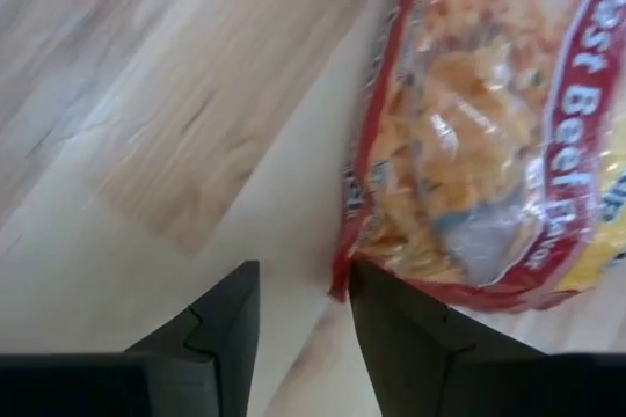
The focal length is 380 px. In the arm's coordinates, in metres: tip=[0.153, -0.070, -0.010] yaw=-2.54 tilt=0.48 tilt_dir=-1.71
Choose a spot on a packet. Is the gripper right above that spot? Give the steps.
Packet: at (482, 152)
Going straight down, the gripper lands at: (300, 274)
Gap right in the image ~ 0.037 m
Gap up in the image ~ 0.034 m
Image right, in the arm's axes = (cos(yaw), sin(yaw)) = (cos(-2.54), sin(-2.54)) = (-0.824, -0.566)
Image up, in the arm's axes = (-sin(yaw), cos(yaw)) = (0.566, -0.824)
Move = gap right * image right + gap up * image up = 0.037 * (-0.824, -0.566) + 0.034 * (0.566, -0.824) = (-0.011, -0.049) m
Goal = tip + move = (0.153, -0.070) + (-0.011, -0.049) = (0.142, -0.119) m
Distance to move = sqrt((-0.011)**2 + (-0.049)**2) = 0.050 m
Lined up (within 0.02 m)? 0.050 >= 0.02, so no
